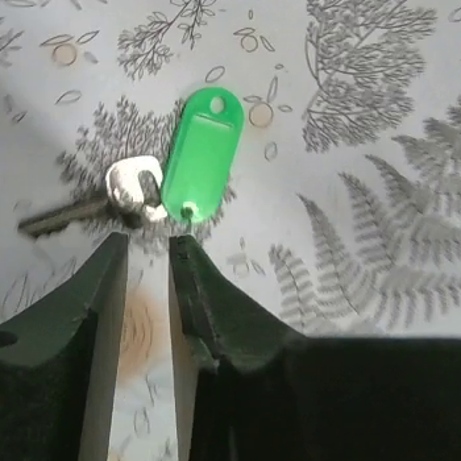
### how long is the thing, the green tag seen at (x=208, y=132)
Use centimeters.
4.8 centimeters

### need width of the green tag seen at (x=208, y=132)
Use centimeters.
2.2 centimeters

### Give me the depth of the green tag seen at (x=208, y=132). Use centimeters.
18.0 centimeters

